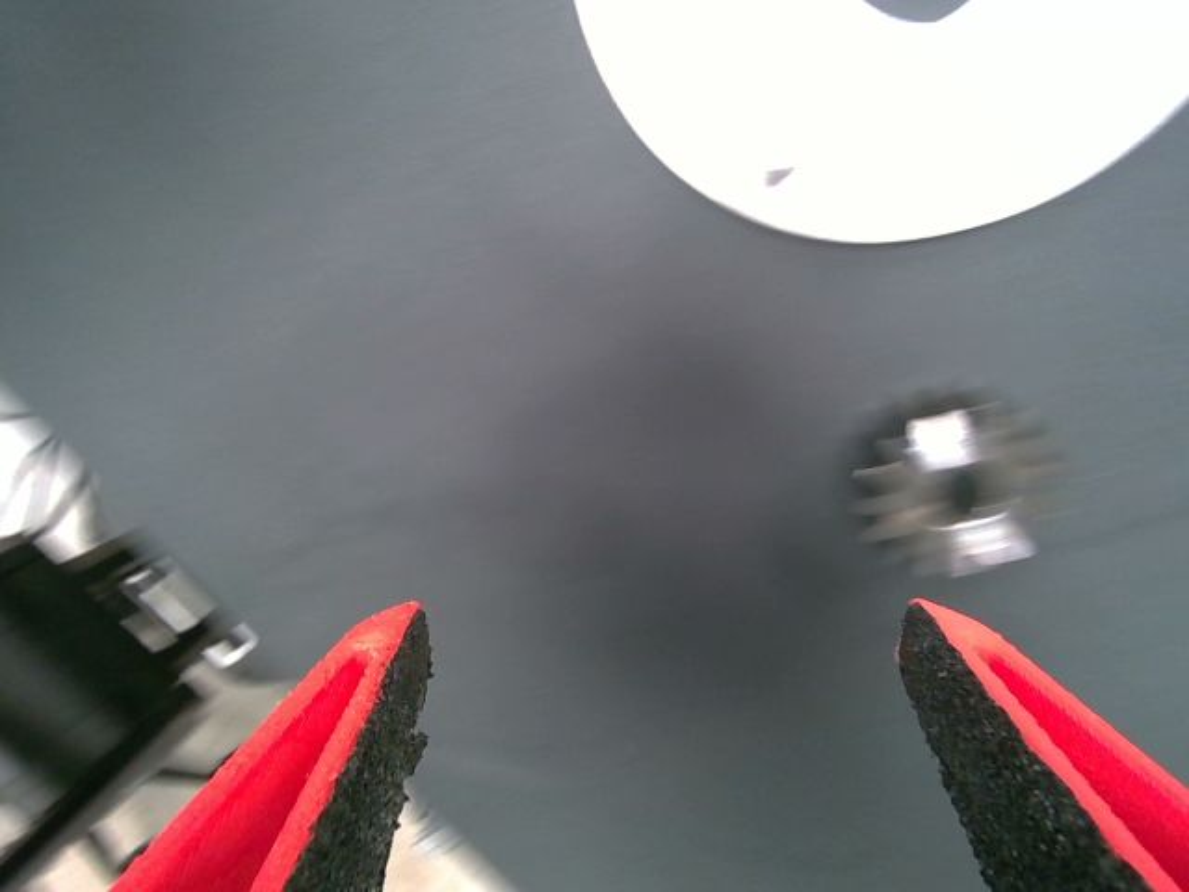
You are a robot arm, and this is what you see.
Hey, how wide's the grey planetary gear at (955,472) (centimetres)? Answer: A grasp on the grey planetary gear at (955,472) requires a jaw opening of about 4.7 centimetres.
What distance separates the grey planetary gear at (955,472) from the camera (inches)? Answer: The grey planetary gear at (955,472) appears at a camera distance of 7.3 inches.
